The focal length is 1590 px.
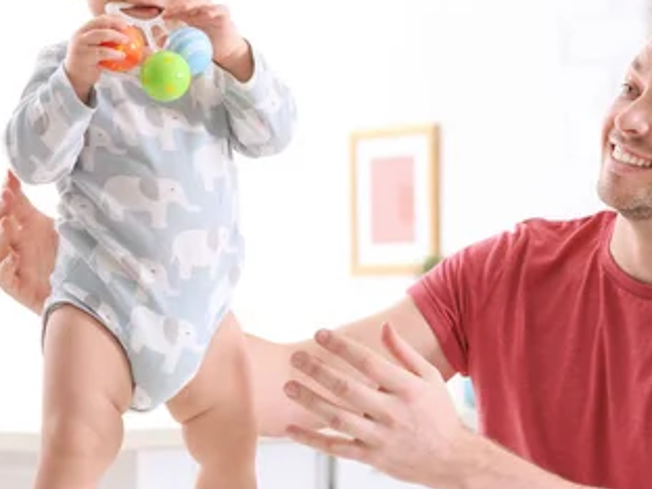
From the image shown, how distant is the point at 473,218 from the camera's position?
5.15 metres

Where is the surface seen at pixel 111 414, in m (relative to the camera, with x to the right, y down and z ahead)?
(-0.21, 0.17, 1.59)

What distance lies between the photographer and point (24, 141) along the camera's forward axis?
5.05 ft

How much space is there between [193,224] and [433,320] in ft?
2.11

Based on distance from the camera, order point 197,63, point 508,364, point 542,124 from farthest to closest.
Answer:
point 542,124 → point 508,364 → point 197,63

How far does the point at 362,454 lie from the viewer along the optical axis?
1510mm

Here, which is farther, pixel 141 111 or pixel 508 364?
pixel 508 364

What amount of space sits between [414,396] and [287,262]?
4.21 meters

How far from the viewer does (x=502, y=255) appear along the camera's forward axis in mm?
2179

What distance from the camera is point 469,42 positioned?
17.0 ft

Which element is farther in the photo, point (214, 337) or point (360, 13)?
point (360, 13)

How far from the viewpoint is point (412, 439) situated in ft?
5.01

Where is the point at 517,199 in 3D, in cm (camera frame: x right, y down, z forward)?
(60, -14, 501)

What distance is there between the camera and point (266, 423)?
2.01 m

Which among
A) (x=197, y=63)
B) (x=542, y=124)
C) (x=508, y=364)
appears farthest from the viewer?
(x=542, y=124)

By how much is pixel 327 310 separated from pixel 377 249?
32 centimetres

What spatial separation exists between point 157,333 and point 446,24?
378 centimetres

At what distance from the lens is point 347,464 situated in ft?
10.1

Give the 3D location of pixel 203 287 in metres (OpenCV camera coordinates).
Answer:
(-0.12, 0.04, 1.63)

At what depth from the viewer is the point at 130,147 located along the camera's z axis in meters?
1.60

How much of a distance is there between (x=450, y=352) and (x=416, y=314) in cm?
7

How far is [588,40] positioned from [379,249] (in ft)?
3.55
